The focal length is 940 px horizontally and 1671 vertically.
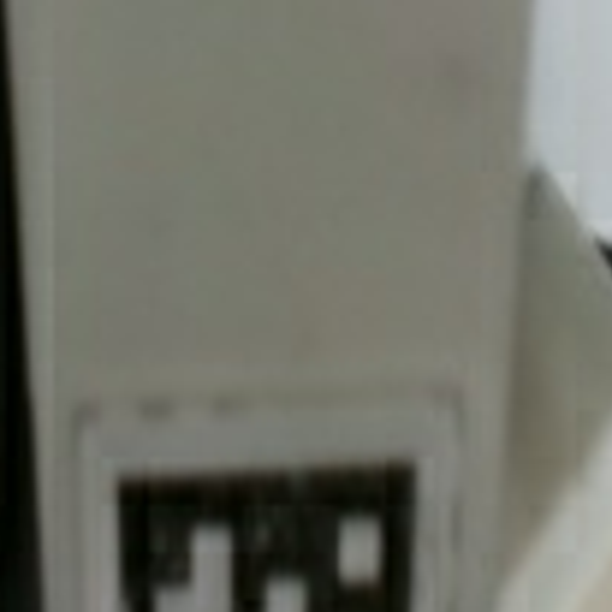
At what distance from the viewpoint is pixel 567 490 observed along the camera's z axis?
9.9 centimetres

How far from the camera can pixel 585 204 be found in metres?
0.123

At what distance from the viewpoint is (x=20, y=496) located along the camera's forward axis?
0.411ft

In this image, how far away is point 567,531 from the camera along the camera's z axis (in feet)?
0.327

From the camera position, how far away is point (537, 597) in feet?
0.331
